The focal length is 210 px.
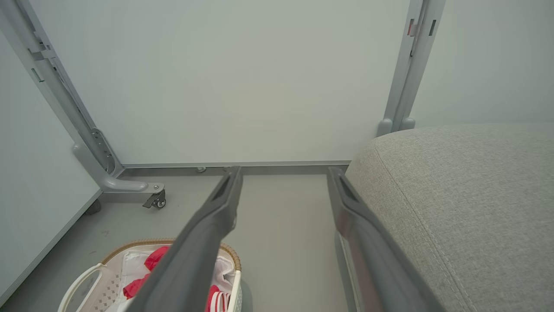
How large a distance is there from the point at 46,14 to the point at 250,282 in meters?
0.877

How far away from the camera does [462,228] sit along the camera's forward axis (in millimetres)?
219

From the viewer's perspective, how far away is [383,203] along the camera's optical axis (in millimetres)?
302

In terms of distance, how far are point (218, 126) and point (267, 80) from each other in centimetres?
22.7

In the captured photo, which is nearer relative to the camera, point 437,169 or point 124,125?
point 437,169

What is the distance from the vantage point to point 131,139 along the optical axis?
744mm

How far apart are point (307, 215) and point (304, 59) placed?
45.9 cm

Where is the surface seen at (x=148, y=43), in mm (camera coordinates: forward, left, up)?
(562, 349, 303)

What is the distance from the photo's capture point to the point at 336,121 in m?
0.670

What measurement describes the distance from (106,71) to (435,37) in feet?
2.999

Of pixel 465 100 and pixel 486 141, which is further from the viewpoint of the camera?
pixel 465 100

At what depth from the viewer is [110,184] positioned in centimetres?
68.9

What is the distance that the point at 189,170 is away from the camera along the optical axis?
2.934ft

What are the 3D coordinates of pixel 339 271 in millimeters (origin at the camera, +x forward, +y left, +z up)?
(523, -155, -289)

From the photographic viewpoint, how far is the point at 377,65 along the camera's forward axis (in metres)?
0.572

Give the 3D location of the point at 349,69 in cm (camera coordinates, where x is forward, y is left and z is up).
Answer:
(58.0, -20.2, 23.8)

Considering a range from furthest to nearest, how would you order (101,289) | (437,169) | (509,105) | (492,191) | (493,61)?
(509,105), (493,61), (101,289), (437,169), (492,191)

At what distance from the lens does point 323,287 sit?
0.494 metres

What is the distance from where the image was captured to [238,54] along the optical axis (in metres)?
0.571

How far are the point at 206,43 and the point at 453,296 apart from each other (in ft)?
2.187

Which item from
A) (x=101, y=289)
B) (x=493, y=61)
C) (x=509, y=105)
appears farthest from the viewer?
(x=509, y=105)

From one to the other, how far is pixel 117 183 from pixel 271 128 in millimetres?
544
